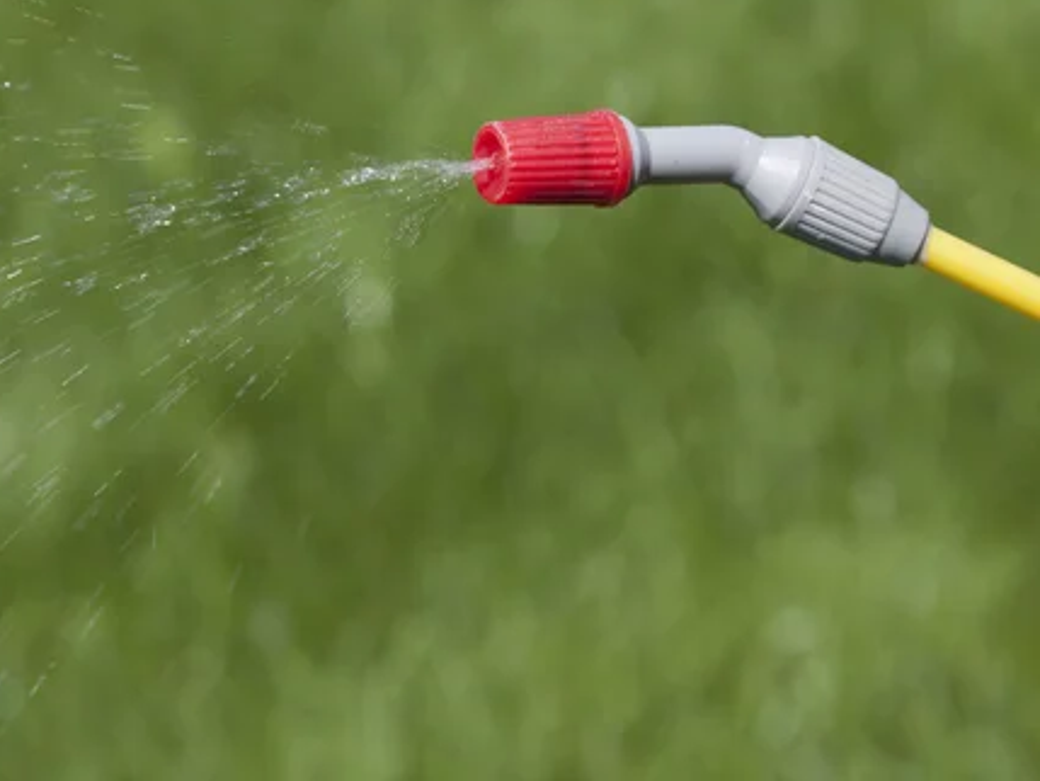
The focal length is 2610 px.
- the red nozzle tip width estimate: 2cm
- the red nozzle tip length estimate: 3cm
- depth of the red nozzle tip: 54cm
